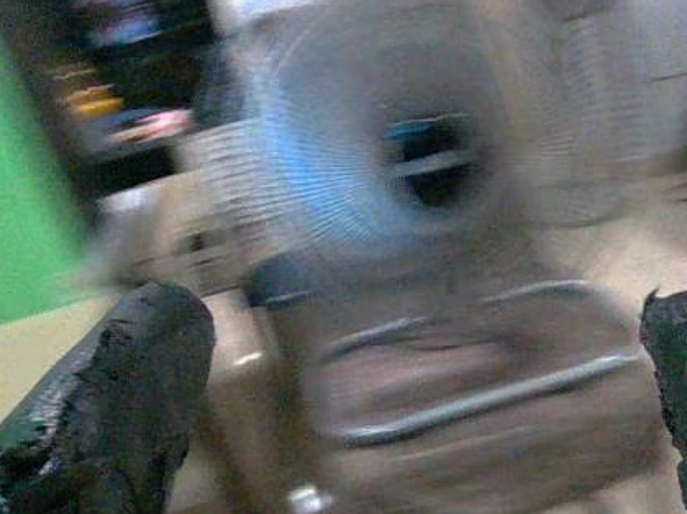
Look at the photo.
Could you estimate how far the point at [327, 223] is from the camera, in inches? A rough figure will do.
29 in.

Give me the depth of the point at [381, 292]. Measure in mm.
820 mm.

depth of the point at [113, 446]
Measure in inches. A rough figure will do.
3 in.

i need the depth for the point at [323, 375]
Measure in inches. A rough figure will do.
33 in.

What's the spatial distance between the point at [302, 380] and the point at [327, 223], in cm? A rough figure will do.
22 cm.

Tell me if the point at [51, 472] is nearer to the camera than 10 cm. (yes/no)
Yes.

